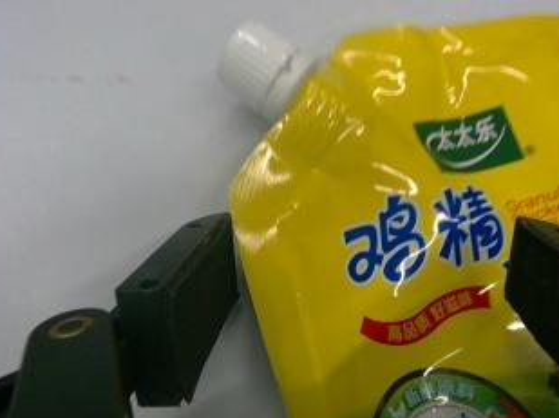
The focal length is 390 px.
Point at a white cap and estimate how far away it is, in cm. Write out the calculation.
Pixel: (257, 58)
Opposite edges: (226, 42), (294, 93)
Apparent size = √((294 − 226)² + (93 − 42)²) = 85 px
True size ≈ 2.3 cm
Distance = focal length × true size / apparent size = 390 × 2.3 / 85 = 10.6 cm
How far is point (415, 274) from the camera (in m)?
0.10
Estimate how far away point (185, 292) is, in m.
0.07
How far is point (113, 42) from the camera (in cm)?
13.0
